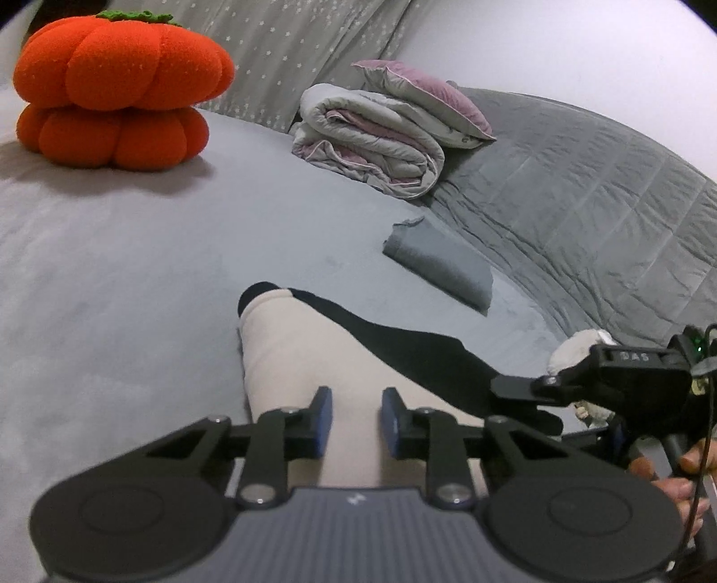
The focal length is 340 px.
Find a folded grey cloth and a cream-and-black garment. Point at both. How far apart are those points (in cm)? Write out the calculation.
Folded grey cloth: at (442, 265), depth: about 53.0 cm
Cream-and-black garment: at (314, 359), depth: about 16.9 cm
Difference in the image plane: about 19.3 cm
Depth difference = 53.0 - 16.9 = 36.1 cm
Straight-line distance = sqrt(difference in the image plane^2 + depth difference^2) = sqrt(19.3^2 + 36.1^2) = 40.9 cm
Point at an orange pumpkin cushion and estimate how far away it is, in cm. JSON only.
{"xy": [121, 90], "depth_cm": 25.4}
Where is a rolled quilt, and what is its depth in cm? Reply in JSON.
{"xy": [368, 139], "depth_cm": 96.1}
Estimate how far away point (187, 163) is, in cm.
49.1
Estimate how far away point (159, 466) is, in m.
0.062
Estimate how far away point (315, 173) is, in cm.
84.3
